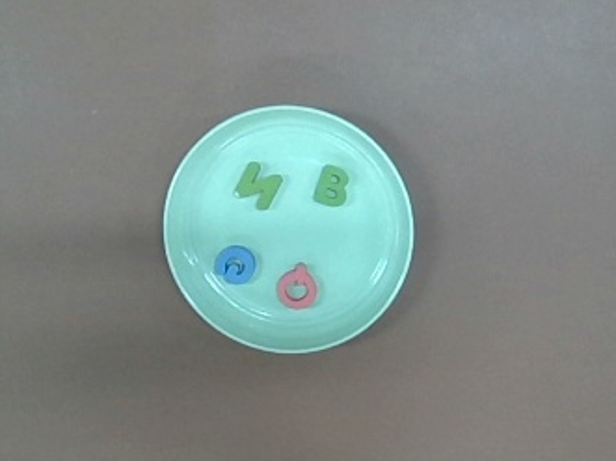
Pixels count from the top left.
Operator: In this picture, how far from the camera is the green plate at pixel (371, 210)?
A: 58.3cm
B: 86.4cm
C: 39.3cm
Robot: A: 58.3cm
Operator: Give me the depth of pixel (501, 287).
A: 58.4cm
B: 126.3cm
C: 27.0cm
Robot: A: 58.4cm
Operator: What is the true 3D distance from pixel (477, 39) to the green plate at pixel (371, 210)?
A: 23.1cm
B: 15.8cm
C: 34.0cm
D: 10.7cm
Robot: B: 15.8cm
